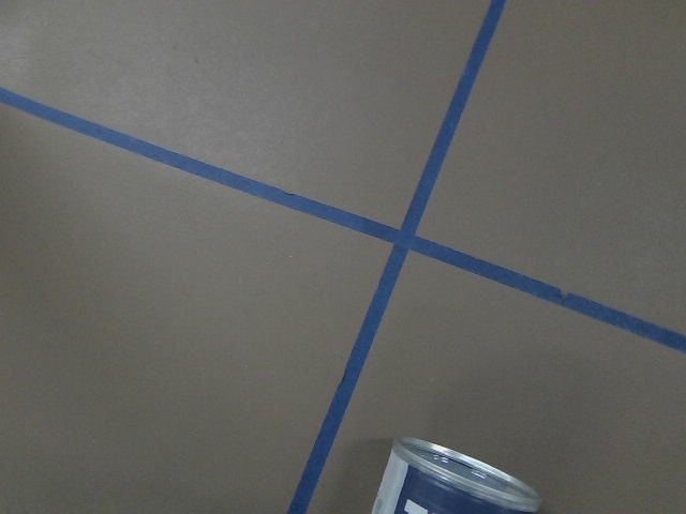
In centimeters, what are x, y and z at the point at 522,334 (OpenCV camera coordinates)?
(10.5, 4.4, 29.0)

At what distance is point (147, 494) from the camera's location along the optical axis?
0.297 meters

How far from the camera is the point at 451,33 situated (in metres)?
0.327

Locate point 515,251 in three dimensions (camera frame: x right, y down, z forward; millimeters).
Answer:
(103, -5, 299)

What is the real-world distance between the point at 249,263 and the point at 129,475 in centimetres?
14.7

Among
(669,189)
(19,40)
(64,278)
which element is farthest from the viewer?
(19,40)

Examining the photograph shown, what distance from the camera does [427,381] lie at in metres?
0.292

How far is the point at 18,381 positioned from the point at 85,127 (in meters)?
0.174

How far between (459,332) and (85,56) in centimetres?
32.0

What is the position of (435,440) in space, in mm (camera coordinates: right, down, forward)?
(53, 104, 286)

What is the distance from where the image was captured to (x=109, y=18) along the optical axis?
35.7cm

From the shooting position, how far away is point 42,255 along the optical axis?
0.330 metres

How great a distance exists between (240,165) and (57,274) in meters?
0.140

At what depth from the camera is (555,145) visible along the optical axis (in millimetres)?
307

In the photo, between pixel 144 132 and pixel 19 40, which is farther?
pixel 19 40

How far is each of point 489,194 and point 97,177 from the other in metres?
0.258

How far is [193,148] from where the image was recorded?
0.332 meters

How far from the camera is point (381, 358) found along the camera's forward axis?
0.297m

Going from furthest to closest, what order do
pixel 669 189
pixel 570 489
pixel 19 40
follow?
pixel 19 40
pixel 669 189
pixel 570 489

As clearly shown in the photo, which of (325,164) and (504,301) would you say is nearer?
(504,301)

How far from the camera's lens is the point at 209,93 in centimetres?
33.7

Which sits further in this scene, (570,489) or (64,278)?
(64,278)
